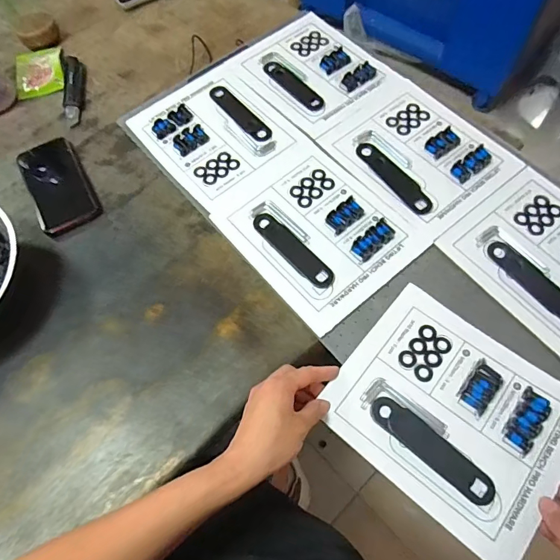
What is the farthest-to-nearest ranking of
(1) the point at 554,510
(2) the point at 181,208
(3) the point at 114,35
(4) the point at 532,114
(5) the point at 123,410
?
1. (4) the point at 532,114
2. (3) the point at 114,35
3. (2) the point at 181,208
4. (5) the point at 123,410
5. (1) the point at 554,510

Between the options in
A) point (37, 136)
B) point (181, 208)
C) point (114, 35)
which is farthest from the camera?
point (114, 35)

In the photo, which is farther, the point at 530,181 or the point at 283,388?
the point at 530,181

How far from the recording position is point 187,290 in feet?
1.74

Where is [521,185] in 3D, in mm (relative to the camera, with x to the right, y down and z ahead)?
(321, -125, 562)

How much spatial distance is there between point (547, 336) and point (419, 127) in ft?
1.09

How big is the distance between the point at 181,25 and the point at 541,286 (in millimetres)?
726

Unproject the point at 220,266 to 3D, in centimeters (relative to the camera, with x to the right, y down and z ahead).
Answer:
(-7.6, -1.7, 54.1)

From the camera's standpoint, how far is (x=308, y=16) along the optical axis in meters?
0.74

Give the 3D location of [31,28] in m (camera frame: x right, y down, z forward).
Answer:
(-0.438, -0.443, 0.745)

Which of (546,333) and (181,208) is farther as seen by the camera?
(181,208)

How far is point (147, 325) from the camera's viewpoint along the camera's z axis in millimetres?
509

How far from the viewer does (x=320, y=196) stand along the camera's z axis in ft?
1.87

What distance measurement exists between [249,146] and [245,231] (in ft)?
0.47

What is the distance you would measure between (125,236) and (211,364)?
22.0 cm

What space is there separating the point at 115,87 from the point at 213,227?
351mm

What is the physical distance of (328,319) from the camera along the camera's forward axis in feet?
1.62

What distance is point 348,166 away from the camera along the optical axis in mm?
590

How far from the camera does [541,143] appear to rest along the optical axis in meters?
1.54

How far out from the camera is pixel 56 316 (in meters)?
0.52

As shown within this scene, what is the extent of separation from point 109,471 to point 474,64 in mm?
1682

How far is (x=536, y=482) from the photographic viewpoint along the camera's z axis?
40.2 cm

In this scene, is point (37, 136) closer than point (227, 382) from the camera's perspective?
No
